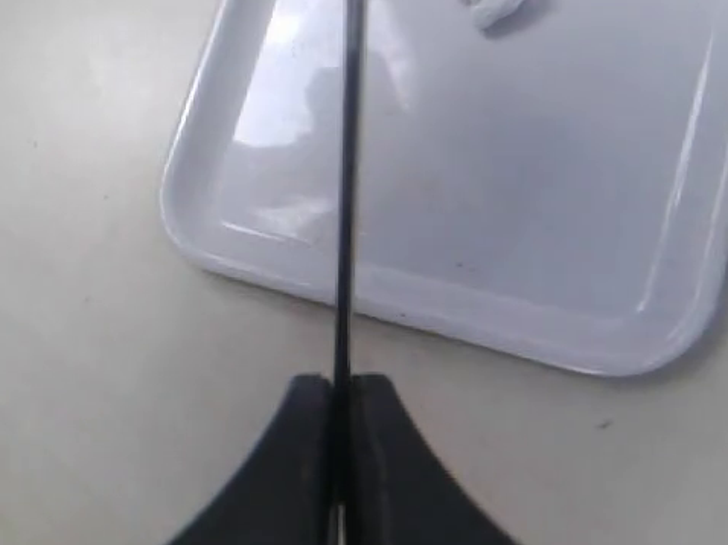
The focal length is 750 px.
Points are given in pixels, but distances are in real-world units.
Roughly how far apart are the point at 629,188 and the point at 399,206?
74mm

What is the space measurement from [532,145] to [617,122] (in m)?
0.03

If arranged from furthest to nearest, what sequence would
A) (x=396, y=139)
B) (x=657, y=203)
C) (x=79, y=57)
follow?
(x=79, y=57), (x=396, y=139), (x=657, y=203)

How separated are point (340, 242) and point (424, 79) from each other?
6.5cm

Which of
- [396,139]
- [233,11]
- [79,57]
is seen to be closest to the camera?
[396,139]

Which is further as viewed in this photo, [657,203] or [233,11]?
[233,11]

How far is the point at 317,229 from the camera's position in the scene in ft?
0.86

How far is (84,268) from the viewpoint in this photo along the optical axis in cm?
28.7

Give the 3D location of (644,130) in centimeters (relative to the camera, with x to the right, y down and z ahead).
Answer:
(8.9, -4.5, 24.0)

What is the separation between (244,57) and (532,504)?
187mm

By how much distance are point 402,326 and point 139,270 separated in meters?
0.10

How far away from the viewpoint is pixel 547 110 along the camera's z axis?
24.9cm

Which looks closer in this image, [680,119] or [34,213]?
[680,119]

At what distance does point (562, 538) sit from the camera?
0.23 metres

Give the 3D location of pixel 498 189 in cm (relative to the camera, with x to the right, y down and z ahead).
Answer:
(4.5, -2.8, 24.9)

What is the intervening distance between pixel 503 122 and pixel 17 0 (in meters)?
0.22

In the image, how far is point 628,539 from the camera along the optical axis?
222 mm

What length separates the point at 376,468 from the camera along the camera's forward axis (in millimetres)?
89

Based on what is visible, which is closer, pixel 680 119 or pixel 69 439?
pixel 680 119

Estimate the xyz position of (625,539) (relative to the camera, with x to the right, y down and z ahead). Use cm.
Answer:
(7.4, 7.6, 22.2)

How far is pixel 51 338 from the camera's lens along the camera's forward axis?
285mm

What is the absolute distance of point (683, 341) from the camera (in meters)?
0.22

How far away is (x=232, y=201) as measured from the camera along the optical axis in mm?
275
